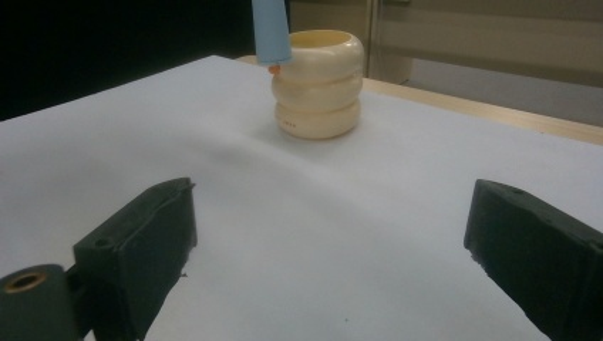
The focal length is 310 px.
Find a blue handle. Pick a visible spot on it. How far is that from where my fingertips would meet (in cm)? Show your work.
Where the fingertips would meet: pixel (325, 194), depth ≈ 11.2 cm
Blue handle: pixel (272, 33), depth ≈ 25.1 cm
Ahead = object depth - fingertip depth = 25.1 - 11.2 = 13.9 cm
Right of the fingertips ≈ -3.2 cm
Down from the fingertips ≈ -12.1 cm
Straight-line distance = sqrt(ahead^2 + right^2 + down^2) = sqrt(13.9^2 + (-3.2)^2 + (-12.1)^2) = 18.7 cm
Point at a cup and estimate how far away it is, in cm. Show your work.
Location: (317, 84)
Opposite edges: (272, 84), (361, 84)
Size in pixels = 361 - 272 = 89 px
Real size ≈ 9.7 cm
Depth = focal length * real size / size in pixels = 310 * 9.7 / 89 = 33.8 cm
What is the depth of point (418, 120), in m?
0.374
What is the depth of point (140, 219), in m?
0.067
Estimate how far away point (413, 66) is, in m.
2.230
